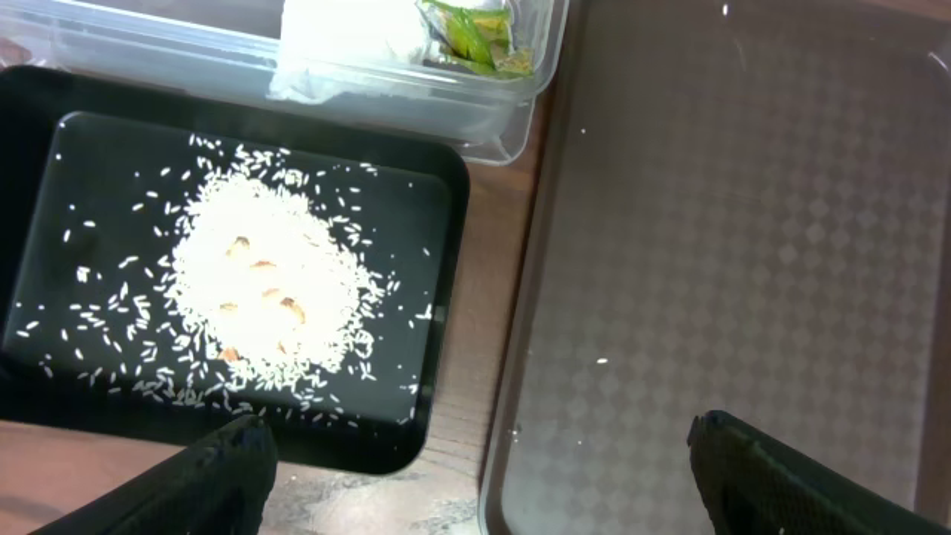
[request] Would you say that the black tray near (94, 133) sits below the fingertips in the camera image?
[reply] no
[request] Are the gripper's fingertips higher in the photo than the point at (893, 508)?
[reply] yes
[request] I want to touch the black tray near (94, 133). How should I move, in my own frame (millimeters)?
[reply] left by 242 millimetres, up by 16 millimetres, forward by 236 millimetres
